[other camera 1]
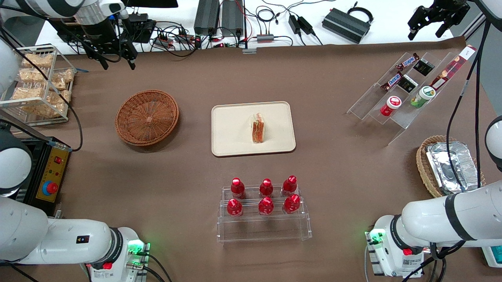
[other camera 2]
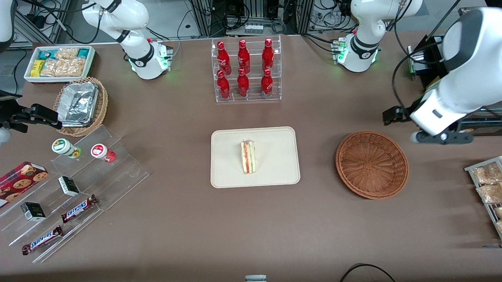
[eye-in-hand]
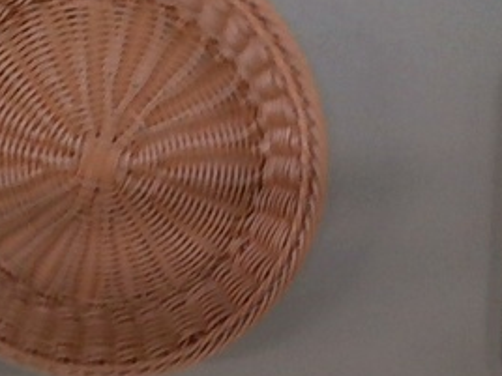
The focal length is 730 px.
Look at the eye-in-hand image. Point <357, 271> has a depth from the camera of 546 millimetres.
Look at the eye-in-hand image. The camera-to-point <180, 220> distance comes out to 512 millimetres.
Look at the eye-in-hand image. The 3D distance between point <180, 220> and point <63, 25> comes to 150 millimetres.
